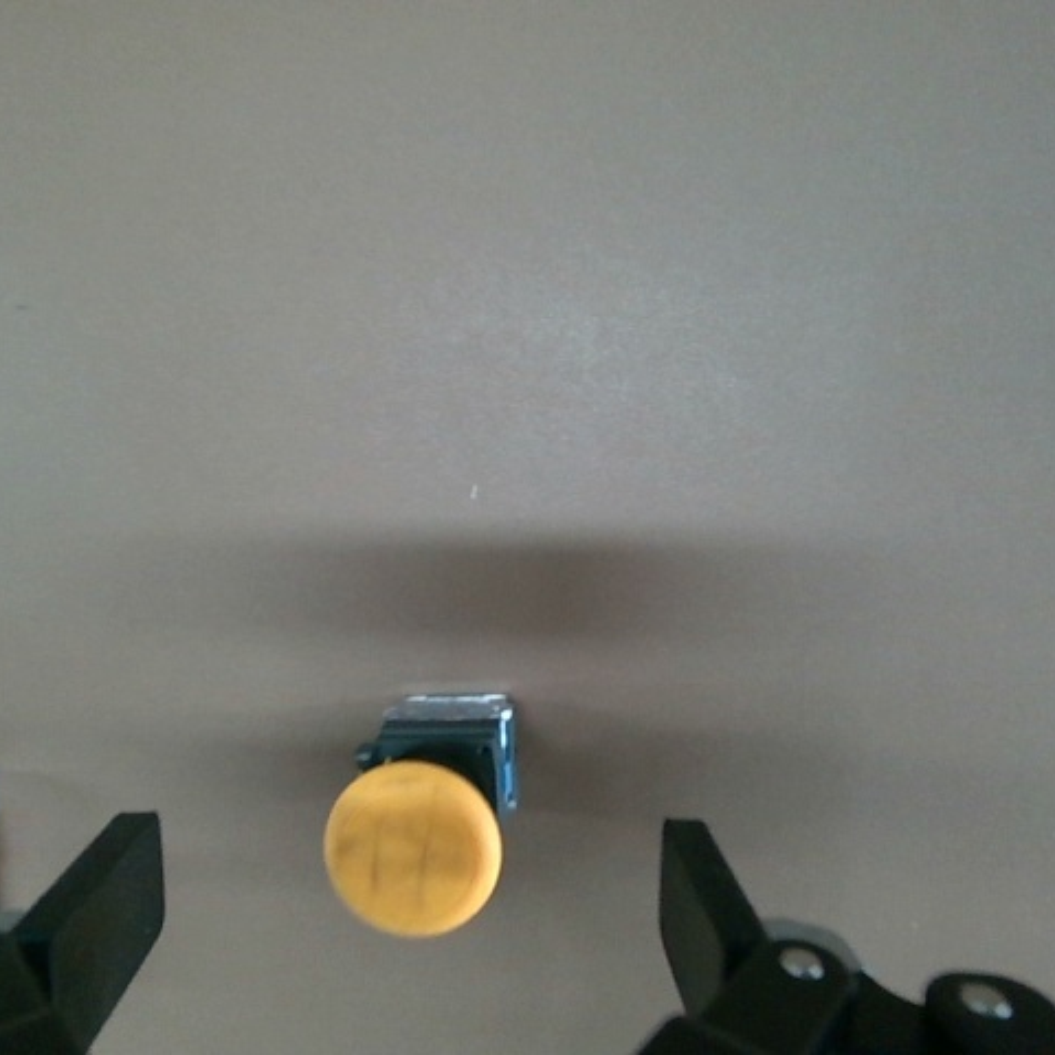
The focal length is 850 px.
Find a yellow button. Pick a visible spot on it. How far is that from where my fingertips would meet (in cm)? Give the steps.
Where the fingertips would meet: pixel (419, 840), depth ≈ 16.4 cm
Yellow button: pixel (414, 851), depth ≈ 18.5 cm
Ahead = object depth − fingertip depth = 18.5 − 16.4 = 2.1 cm
Right of the fingertips ≈ -0.3 cm
Down from the fingertips ≈ 1.0 cm
Total distance = √(ahead² + right² + down²) = √(2.1² + (-0.3)² + 1.0²) = 2.3 cm
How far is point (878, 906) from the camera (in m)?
0.251
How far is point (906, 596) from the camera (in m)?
0.243
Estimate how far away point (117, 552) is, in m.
0.267
